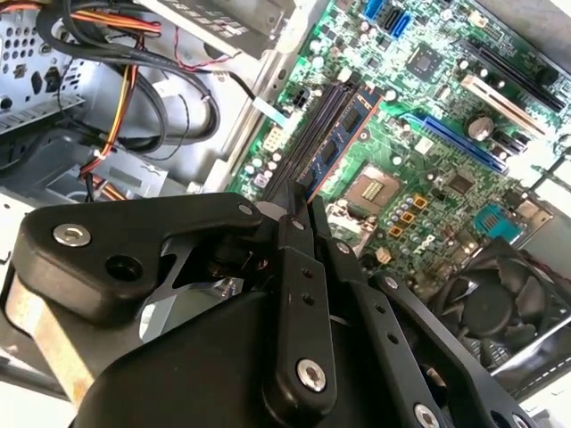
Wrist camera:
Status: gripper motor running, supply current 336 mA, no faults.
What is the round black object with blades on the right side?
a cooling fan
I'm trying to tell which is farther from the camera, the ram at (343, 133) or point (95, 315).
ram at (343, 133)
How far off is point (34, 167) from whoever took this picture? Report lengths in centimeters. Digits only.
24.1
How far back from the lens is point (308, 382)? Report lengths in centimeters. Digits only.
6.0
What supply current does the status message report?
336 mA
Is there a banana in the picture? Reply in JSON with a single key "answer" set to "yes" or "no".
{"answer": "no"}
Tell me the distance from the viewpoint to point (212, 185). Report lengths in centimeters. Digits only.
34.0
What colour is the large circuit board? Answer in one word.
Green
